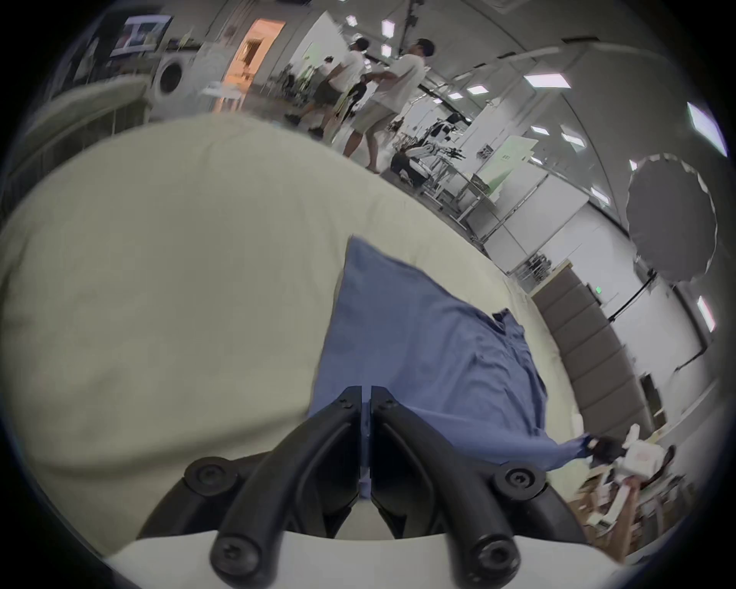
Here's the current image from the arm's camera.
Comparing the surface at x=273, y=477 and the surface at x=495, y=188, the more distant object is the surface at x=495, y=188.
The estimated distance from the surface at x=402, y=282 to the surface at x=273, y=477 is 389 millimetres.
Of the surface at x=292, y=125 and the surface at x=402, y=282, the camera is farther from the surface at x=292, y=125.
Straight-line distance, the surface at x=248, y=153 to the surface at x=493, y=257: 3412 millimetres.
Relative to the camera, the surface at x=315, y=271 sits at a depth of 309 millimetres.
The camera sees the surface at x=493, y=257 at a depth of 2983 millimetres.
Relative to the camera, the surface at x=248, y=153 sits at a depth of 424 millimetres.
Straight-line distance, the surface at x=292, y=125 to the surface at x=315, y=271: 3547 millimetres.
